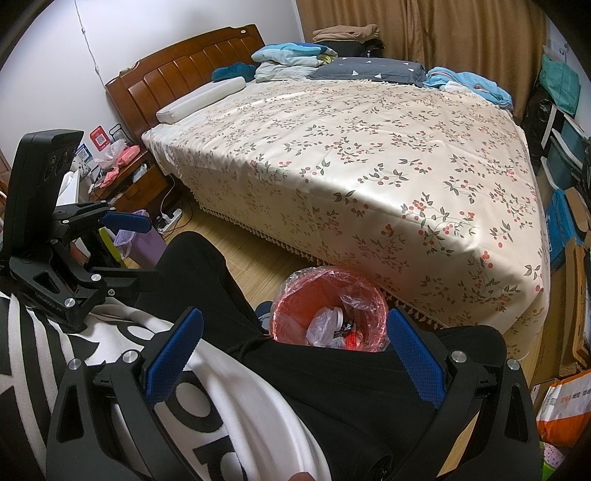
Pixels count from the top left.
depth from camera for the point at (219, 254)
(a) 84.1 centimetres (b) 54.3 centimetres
b
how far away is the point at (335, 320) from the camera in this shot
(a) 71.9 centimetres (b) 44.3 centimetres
a
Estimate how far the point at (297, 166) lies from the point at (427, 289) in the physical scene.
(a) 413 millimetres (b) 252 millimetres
a
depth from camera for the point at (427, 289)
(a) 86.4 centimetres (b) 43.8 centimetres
b
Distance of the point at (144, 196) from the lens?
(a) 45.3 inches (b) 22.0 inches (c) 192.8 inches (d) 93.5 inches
a
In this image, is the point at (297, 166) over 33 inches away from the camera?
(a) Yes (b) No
b
